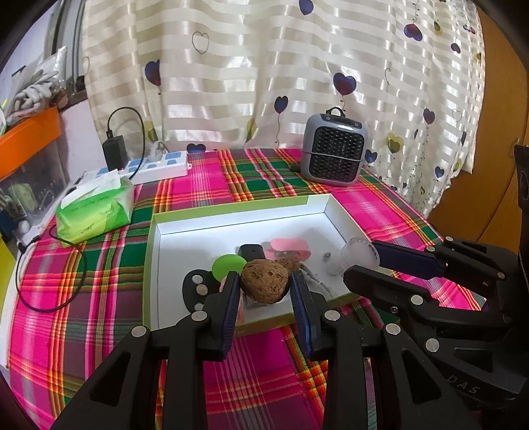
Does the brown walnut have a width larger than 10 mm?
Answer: yes
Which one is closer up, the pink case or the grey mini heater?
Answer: the pink case
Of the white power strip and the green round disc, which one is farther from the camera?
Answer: the white power strip
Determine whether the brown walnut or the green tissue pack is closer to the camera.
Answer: the brown walnut
